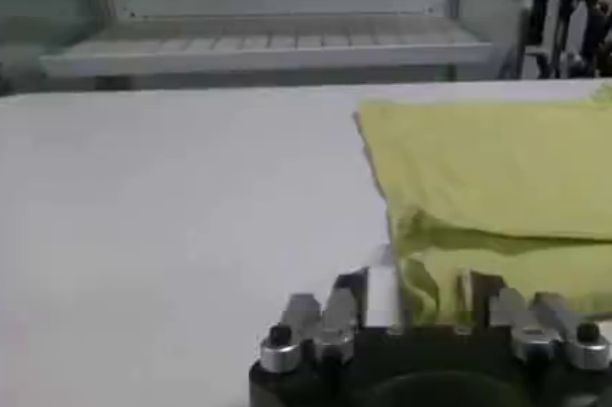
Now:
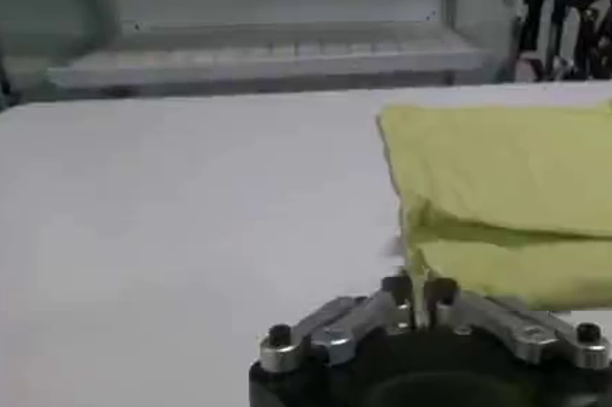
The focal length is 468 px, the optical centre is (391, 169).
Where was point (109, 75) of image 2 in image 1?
[103, 64]
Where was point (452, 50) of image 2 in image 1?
[454, 43]
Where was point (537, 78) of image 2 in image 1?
[542, 72]
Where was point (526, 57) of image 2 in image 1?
[531, 51]
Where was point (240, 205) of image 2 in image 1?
[234, 209]
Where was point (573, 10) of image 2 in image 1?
[581, 4]
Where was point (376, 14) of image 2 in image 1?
[378, 5]
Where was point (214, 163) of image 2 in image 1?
[207, 161]
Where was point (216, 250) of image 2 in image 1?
[207, 260]
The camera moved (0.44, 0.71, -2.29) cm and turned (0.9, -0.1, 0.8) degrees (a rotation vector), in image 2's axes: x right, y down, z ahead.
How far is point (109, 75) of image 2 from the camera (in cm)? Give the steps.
In image 1: (103, 64)
Lens distortion: small
Without the rotation = (103, 64) rotated by (-0.9, 0.1, -0.8) degrees = (104, 76)
Shift in x = 104 - 109 = -5 px, too small to triangulate
Depth by eye ≈ 93.4 cm
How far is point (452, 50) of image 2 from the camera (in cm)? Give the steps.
In image 1: (454, 43)
Lens distortion: small
Without the rotation = (454, 43) rotated by (-0.9, 0.1, -0.8) degrees = (453, 50)
Shift in x = 453 - 452 = 1 px, too small to triangulate
Depth by eye ≈ 105.5 cm
